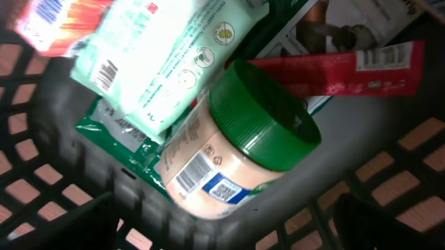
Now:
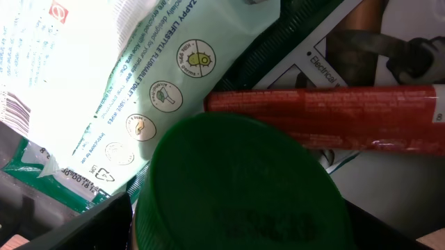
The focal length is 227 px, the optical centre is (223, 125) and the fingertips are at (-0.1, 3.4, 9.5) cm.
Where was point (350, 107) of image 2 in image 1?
[311, 64]
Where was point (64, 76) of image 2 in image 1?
[146, 45]
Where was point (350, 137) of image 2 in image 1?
[313, 84]
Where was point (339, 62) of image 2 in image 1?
[304, 40]
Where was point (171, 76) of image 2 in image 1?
[209, 44]
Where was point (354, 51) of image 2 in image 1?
[312, 33]
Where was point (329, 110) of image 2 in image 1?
[299, 67]
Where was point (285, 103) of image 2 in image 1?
[273, 65]
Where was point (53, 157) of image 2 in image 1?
[120, 107]
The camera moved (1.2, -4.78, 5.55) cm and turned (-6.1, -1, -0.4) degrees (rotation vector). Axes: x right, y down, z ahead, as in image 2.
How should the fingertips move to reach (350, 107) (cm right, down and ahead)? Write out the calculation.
Match in image 1: (311, 64)
Lens distortion: small
Corrected for the turn = (311, 64) rotated by (6.1, 1, 0.4) degrees = (319, 37)
Parallax in y = 37 - 107 = -70 px
Pixels from centre = 37 - 125 = -88 px
Depth = (focal length · move down - pixels from centre · move ahead) / parallax = (227 · (-4.78) - (-88) · 5.55) / (-70) = (-1085.06 - (-488.4)) / (-70) = -596.66 / (-70) = 8.5 cm
Right of the camera = (x - centre x) · depth / focal length = (350 - 223) · 8.5 / 227 = 4.8 cm
Down from the camera = (y - centre y) · depth / focal length = (107 - 125) · 8.5 / 227 = -0.7 cm
Offset = (right, down, depth) - fingertips = (4.8, -0.7, 8.5) - (-0.1, 3.4, 9.5) = (4.9, -4.1, -1.0) cm
Would closing now pinch that exact spot? no
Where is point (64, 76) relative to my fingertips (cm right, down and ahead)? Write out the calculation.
Match in image 1: (146, 45)
Lens distortion: small
Corrected for the turn = (146, 45) rotated by (6.1, 1, 0.4) degrees = (148, 17)
Parallax in x = 148 - 64 = 84 px
Pixels from centre = 148 - 223 = -75 px
Depth = (focal length · move right - pixels from centre · move ahead) / parallax = (227 · 1.2 - (-75) · 5.55) / 84 = (272.4 - (-416.25)) / 84 = 688.65 / 84 = 8.2 cm
Right of the camera = (x - centre x) · depth / focal length = (64 - 223) · 8.2 / 227 = -5.7 cm
Down from the camera = (y - centre y) · depth / focal length = (76 - 125) · 8.2 / 227 = -1.8 cm
Offset = (right, down, depth) - fingertips = (-5.7, -1.8, 8.2) - (-0.1, 3.4, 9.5) = (-5.6, -5.2, -1.3) cm
Would closing now pinch that exact spot? no
